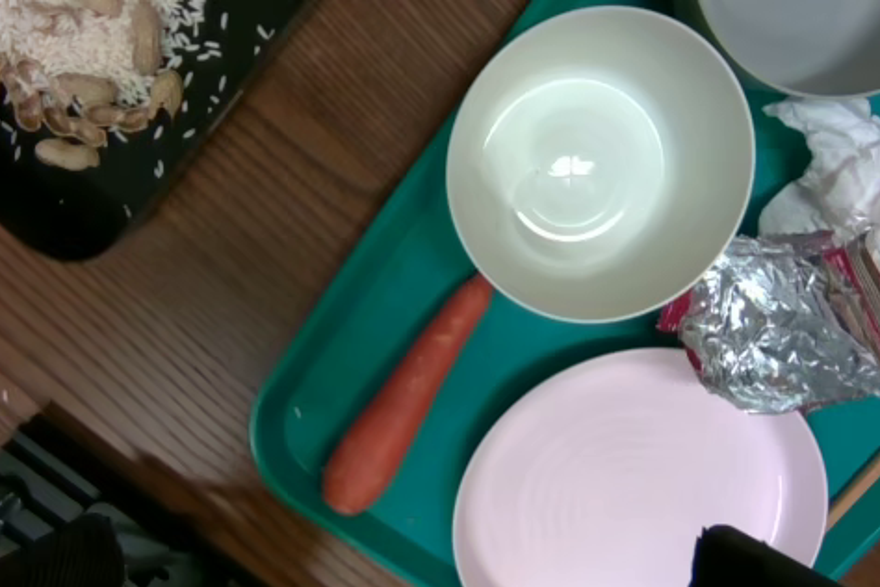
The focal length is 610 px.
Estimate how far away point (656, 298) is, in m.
0.246
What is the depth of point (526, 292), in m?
0.254
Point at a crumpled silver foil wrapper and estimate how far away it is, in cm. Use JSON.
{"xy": [778, 324], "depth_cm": 25.1}
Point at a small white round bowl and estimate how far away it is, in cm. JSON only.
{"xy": [602, 156], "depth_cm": 27.3}
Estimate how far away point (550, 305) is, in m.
0.251
